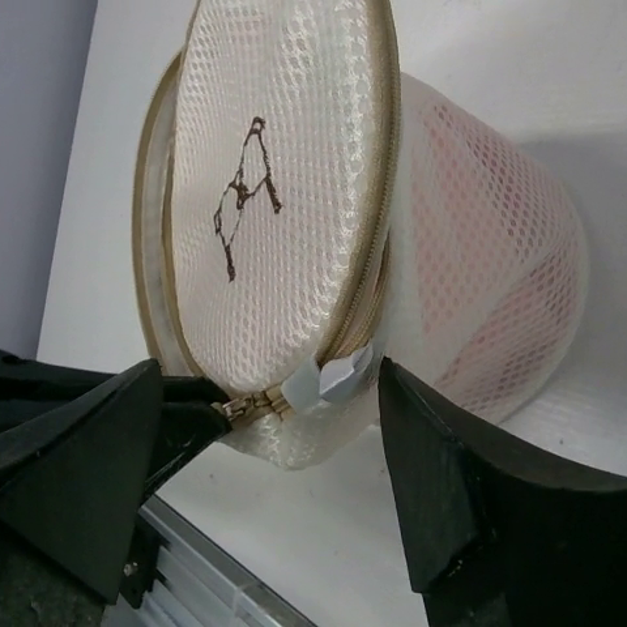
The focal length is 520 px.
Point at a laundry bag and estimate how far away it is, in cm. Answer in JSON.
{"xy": [335, 222], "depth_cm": 13.4}
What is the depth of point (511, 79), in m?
0.27
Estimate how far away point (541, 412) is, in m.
0.24
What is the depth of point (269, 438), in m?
0.16
